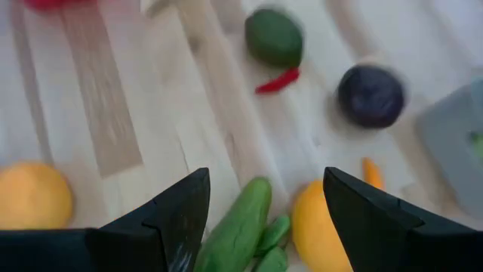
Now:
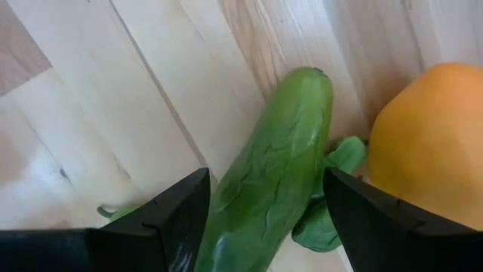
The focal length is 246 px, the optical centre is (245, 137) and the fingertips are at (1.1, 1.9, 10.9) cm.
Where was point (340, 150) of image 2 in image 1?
[278, 220]
